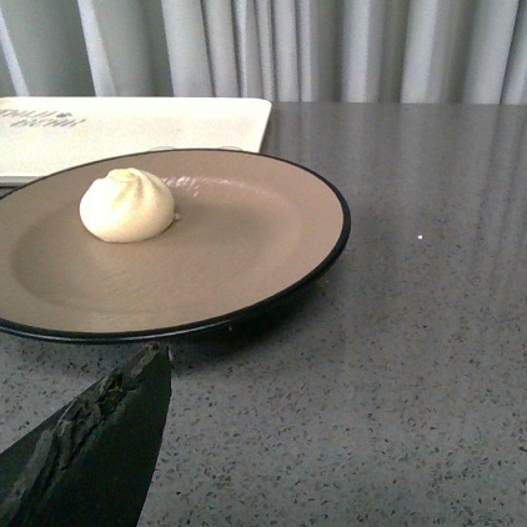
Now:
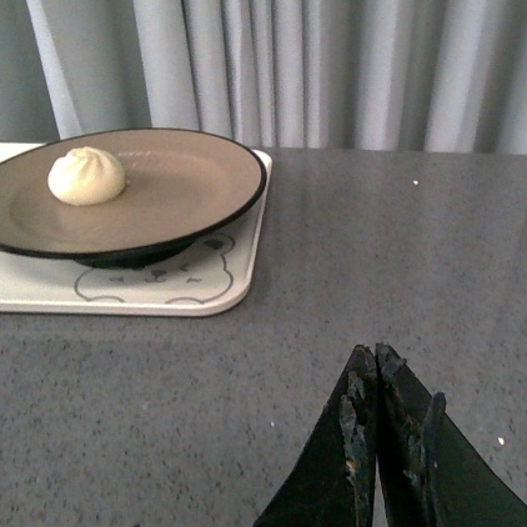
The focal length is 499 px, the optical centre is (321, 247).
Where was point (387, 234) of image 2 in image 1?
[363, 153]
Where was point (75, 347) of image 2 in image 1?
hidden
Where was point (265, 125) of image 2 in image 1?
[266, 84]
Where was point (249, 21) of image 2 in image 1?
out of view
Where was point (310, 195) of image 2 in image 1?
[302, 132]
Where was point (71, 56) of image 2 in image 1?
[109, 26]
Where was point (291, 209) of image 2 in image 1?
[287, 139]
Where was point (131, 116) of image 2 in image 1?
[155, 80]
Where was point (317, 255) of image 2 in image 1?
[307, 163]
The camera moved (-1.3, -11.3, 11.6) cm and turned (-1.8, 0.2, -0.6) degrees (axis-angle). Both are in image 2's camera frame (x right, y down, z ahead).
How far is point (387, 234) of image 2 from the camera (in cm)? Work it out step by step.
Same point in image 1: (363, 153)
Lens distortion: small
Without the rotation = (363, 153) rotated by (1.8, -0.2, 0.6) degrees = (363, 137)
Parallax in y = 137 - 234 = -97 px
Pixels from centre = 137 - 247 = -110 px
Depth = (focal length * move down - pixels from centre * move ahead) / parallax = (499 * (-11.3) - (-110) * 11.6) / (-97) = (-5638.7 - (-1276)) / (-97) = -4362.7 / (-97) = 45.0 cm
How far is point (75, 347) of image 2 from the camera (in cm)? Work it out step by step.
Same point in image 1: hidden, so can't triangulate
Depth: about 31.3 cm
